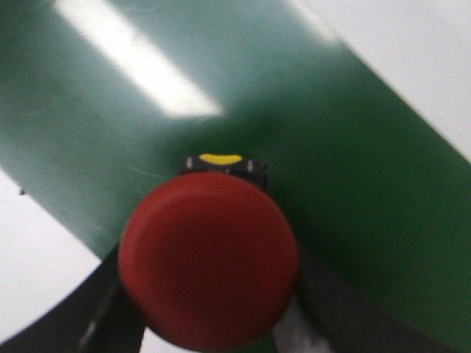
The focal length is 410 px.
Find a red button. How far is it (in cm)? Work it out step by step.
Pixel: (209, 253)
Edges: (165, 183), (255, 340)
Apparent span = √((255 - 165)² + (340 - 183)²) = 181 px
Physical span ≈ 3.7 cm
Distance from the camera = focal length × physical span / apparent span = 410 × 3.7 / 181 = 8.4 cm
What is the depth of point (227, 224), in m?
0.08
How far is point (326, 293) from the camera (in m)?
0.08
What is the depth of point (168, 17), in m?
0.19
